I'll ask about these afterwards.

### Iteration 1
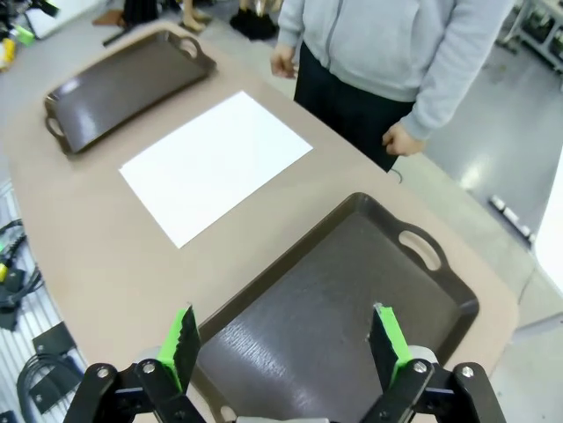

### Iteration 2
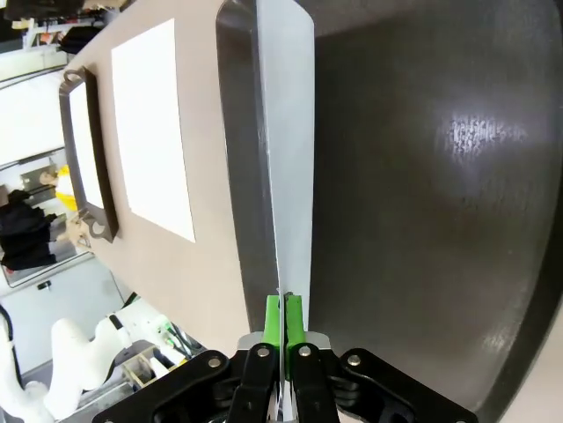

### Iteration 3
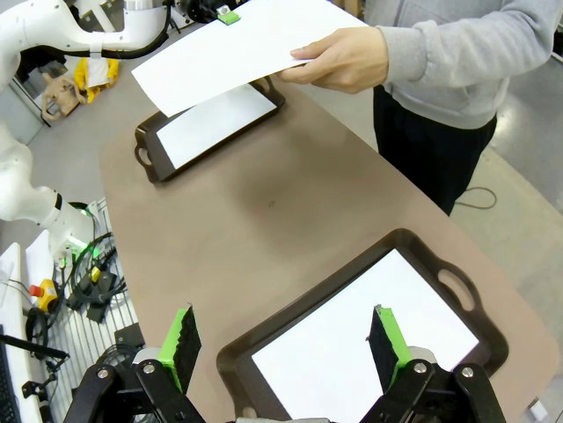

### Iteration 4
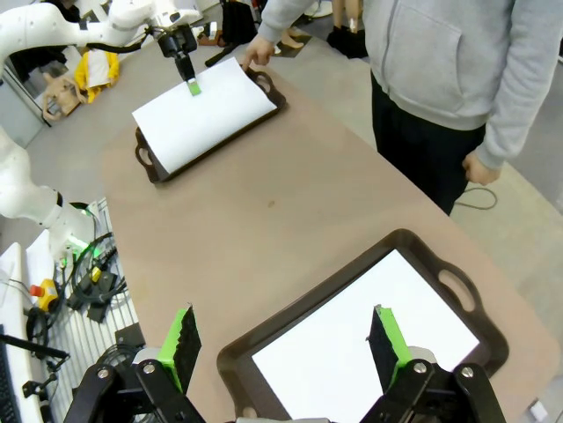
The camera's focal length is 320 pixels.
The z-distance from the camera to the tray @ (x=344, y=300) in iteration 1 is 0.453 metres.
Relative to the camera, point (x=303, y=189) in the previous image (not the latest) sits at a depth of 0.631 metres.
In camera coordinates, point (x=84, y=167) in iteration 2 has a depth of 0.686 metres.
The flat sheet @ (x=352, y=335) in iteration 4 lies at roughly 0.467 metres from the camera.
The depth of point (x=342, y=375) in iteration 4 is 0.439 metres.
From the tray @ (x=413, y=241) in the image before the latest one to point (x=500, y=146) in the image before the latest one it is 1.586 metres.
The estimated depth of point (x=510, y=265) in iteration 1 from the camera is 1.509 metres.
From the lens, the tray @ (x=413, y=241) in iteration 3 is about 0.499 metres away.
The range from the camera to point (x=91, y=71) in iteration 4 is 3.020 metres.
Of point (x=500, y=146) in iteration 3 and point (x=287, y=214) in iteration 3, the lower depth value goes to point (x=287, y=214) in iteration 3.
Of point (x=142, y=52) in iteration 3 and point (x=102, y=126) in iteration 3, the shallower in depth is point (x=142, y=52) in iteration 3.
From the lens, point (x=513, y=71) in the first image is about 2.525 metres away.
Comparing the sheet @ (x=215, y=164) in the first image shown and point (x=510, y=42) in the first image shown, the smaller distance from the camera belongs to the sheet @ (x=215, y=164) in the first image shown.
